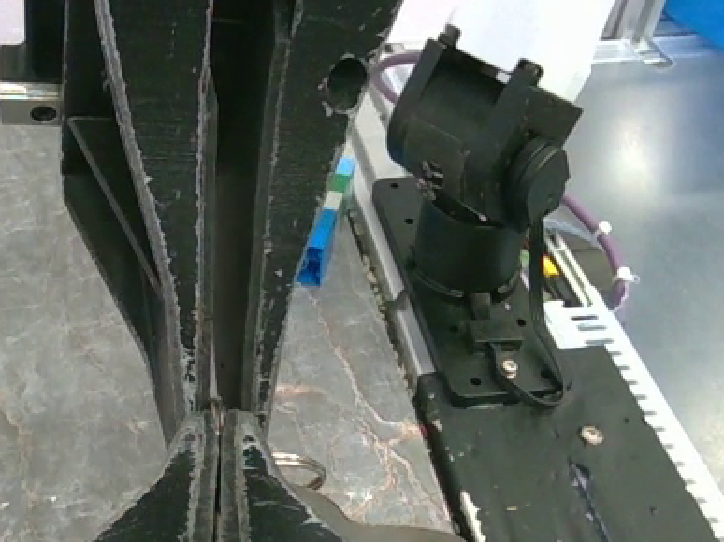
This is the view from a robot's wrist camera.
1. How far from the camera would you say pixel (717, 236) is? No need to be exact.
0.58 metres
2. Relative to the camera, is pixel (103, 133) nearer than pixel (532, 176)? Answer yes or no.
Yes
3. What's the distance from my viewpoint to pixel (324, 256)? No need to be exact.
0.50 metres
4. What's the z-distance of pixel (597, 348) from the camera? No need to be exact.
0.49 metres
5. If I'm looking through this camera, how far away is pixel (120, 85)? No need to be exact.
0.13 metres
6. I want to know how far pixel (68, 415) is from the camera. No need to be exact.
0.42 metres
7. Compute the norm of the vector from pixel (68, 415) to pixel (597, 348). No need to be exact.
0.30 metres
